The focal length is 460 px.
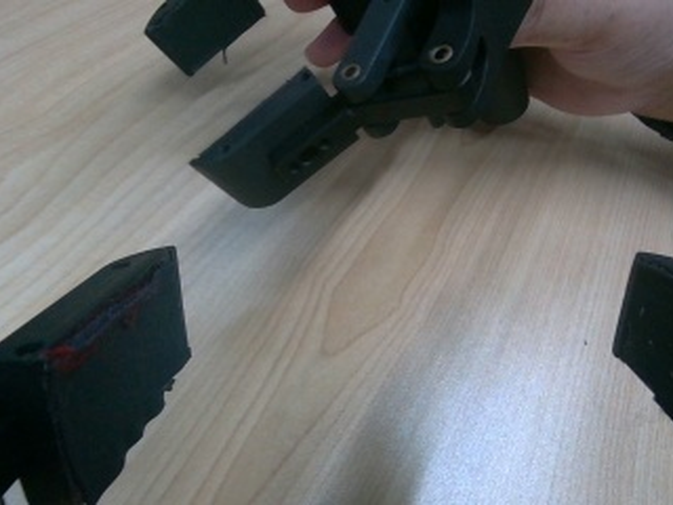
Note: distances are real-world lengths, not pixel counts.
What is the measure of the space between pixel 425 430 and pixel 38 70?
0.21 m

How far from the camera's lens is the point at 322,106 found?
0.12 m

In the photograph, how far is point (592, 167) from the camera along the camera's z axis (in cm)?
23.0

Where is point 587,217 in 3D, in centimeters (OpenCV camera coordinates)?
(11.8, -1.6, 20.9)

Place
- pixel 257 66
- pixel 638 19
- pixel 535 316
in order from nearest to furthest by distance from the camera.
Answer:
pixel 638 19, pixel 535 316, pixel 257 66

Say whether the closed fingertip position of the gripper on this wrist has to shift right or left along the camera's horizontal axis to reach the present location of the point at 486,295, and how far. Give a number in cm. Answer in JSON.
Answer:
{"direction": "right", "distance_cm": 4.3}

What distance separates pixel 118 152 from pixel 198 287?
0.07m

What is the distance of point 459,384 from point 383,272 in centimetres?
4.8

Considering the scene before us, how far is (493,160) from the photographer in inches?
8.63

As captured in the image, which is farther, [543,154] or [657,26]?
[543,154]

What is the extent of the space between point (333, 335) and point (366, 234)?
4.6 cm

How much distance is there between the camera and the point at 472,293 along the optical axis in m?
0.17

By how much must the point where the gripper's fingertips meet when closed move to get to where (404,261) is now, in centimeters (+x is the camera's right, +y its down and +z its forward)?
(1.2, -0.4, 6.4)

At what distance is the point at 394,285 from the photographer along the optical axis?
171 millimetres

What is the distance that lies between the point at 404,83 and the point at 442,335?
9.1 cm

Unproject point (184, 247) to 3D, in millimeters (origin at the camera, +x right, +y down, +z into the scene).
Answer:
(-54, -2, 164)

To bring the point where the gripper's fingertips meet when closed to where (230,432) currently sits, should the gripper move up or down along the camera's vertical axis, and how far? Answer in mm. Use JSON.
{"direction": "down", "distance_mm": 44}

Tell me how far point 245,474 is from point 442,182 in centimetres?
14.2

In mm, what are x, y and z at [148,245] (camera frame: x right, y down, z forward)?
(-66, -3, 162)

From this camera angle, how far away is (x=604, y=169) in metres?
0.23

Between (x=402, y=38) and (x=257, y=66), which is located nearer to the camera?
(x=402, y=38)

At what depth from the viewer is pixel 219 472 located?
0.415 ft

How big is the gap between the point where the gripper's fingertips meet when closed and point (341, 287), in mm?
55

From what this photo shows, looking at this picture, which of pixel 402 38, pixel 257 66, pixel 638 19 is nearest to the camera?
pixel 402 38

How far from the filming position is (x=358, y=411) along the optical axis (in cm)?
14.2

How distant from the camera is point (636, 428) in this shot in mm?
154
